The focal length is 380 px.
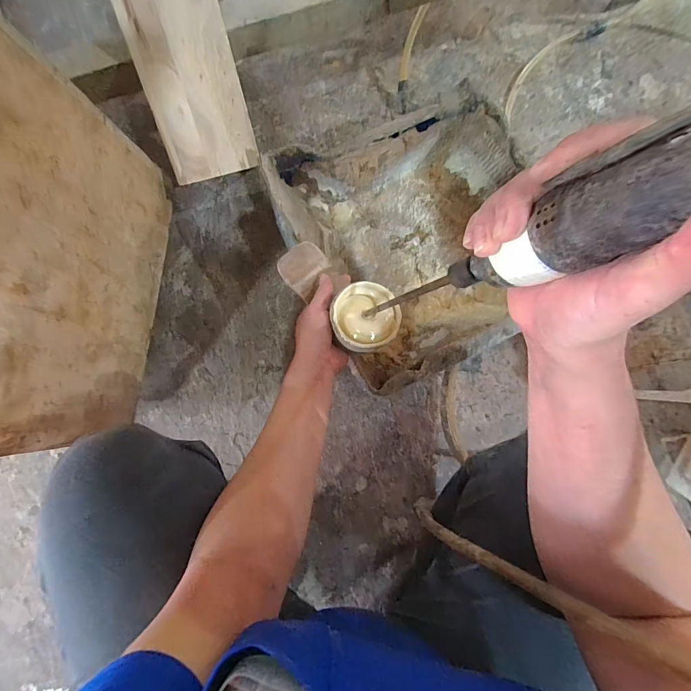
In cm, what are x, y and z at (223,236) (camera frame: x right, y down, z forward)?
(-21.8, -19.3, 65.8)

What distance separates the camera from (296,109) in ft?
2.207

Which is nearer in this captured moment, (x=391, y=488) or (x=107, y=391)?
(x=107, y=391)

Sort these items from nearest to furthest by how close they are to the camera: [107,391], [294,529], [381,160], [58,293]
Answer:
[294,529]
[58,293]
[107,391]
[381,160]

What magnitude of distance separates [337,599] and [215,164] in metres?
0.701

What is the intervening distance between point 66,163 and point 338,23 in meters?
0.431

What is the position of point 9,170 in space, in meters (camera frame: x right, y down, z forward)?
(-0.297, -0.155, 0.315)

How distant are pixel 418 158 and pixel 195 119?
13.93 inches

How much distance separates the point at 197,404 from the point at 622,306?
608 millimetres

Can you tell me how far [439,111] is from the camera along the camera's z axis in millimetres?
569

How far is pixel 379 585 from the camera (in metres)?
0.630

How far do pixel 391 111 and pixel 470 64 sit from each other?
17.5 centimetres

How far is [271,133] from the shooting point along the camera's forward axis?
0.668 meters

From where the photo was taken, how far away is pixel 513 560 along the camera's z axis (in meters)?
0.357

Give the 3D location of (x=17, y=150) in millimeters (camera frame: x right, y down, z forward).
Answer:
(-294, -174, 319)

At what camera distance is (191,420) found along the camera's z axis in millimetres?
633

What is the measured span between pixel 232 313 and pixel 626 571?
58.0 cm

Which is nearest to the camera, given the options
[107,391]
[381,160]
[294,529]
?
[294,529]

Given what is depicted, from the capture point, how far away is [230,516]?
307 millimetres

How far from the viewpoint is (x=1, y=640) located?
58.2 cm

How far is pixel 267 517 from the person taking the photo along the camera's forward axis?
31.9 centimetres

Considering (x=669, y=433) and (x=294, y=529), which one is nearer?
(x=294, y=529)
